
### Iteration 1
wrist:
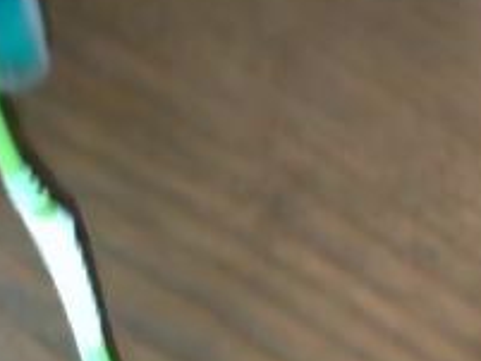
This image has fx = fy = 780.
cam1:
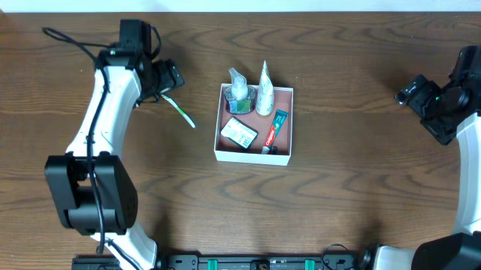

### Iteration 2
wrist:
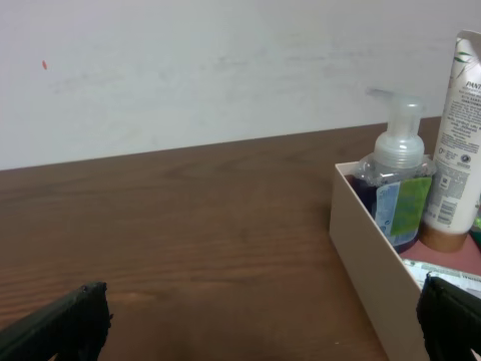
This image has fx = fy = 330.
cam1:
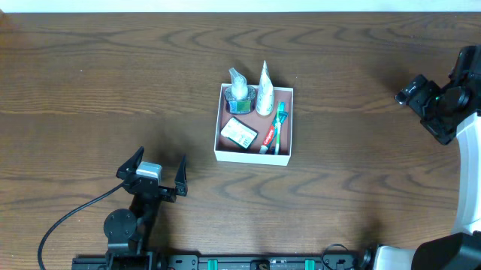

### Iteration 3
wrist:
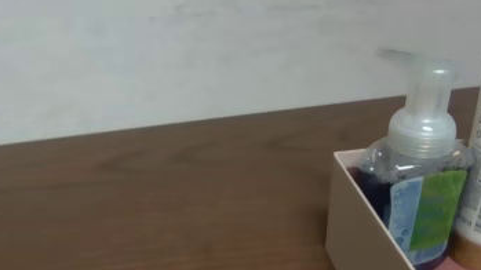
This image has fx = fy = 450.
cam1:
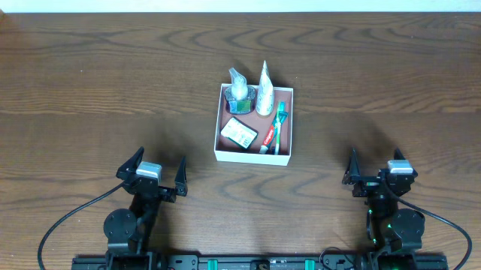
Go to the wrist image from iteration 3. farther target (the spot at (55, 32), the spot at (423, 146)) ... the spot at (55, 32)
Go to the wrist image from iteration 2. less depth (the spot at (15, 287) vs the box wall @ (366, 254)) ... the box wall @ (366, 254)
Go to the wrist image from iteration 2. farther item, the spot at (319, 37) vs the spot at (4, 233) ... the spot at (319, 37)
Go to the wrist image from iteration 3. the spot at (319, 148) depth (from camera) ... 54.7 centimeters
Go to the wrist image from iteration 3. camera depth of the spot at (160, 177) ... 49.6 centimeters
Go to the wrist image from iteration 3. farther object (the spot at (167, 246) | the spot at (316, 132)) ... the spot at (316, 132)
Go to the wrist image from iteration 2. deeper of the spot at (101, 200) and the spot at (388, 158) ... the spot at (101, 200)
